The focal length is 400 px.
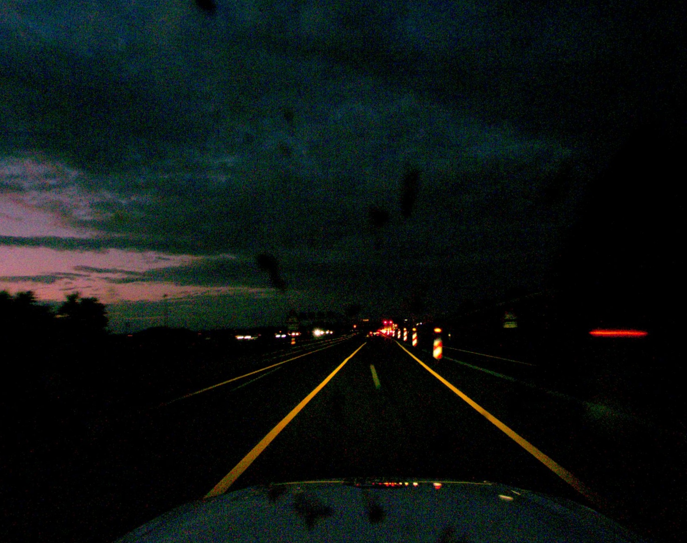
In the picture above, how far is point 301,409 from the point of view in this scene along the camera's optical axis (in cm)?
731

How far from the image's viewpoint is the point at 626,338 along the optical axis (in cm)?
1712

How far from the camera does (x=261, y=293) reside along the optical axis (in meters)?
27.6

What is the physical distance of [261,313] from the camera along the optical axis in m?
27.5

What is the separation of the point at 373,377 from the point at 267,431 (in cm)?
637

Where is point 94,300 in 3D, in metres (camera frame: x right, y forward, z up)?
(-35.66, 59.68, -4.37)

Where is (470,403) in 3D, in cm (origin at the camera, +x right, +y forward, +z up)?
(250, 740, -254)

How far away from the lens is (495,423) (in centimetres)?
591

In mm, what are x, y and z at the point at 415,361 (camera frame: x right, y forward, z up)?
(3294, 17667, -4018)

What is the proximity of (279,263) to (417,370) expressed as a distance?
16.5 meters

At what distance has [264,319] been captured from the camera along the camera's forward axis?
2758 cm

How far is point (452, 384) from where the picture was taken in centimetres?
990

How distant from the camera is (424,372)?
42.9ft

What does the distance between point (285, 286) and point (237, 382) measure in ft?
55.6

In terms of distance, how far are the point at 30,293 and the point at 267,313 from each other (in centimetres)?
4953

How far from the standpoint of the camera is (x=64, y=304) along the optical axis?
59639mm
